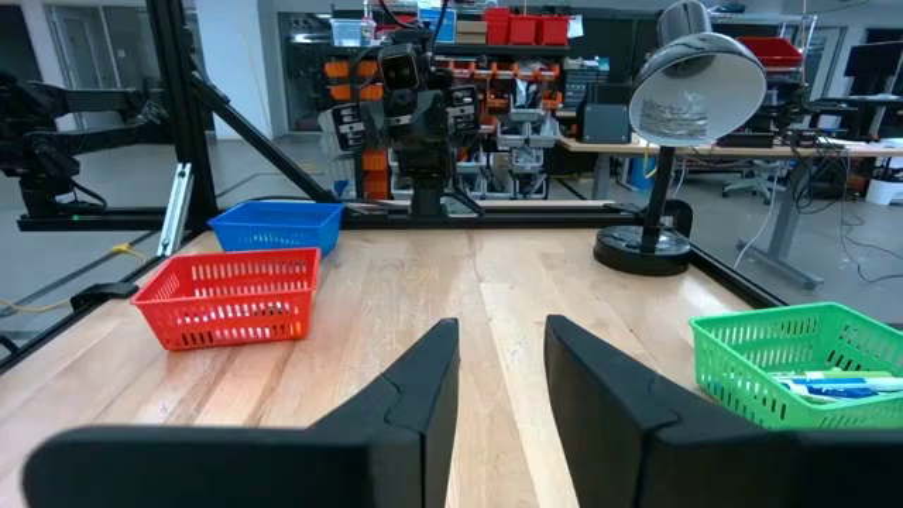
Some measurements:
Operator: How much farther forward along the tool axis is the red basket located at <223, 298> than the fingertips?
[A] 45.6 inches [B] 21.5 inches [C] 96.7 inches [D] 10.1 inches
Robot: [D] 10.1 inches
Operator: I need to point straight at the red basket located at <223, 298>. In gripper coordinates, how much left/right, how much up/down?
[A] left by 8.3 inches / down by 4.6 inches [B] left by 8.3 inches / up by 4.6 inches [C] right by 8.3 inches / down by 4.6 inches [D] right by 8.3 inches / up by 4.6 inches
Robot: [A] left by 8.3 inches / down by 4.6 inches
